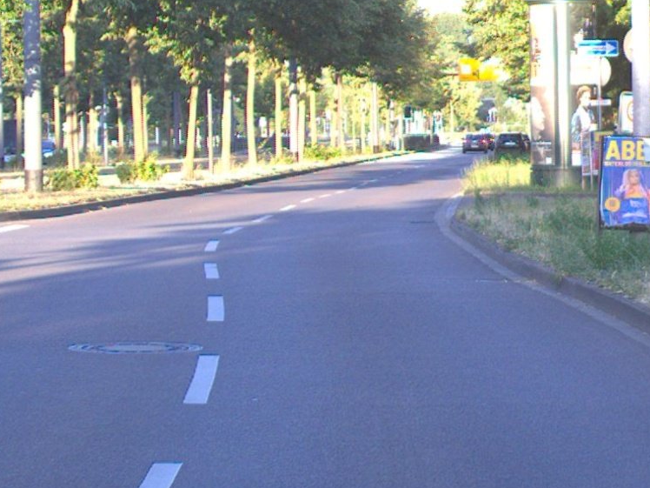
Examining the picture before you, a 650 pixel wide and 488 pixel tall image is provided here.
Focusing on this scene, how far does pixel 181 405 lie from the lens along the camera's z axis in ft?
51.4

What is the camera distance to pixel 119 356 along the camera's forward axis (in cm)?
1872

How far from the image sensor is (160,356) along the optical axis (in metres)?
18.8

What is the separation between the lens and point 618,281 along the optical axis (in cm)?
2403

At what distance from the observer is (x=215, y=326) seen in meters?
21.2
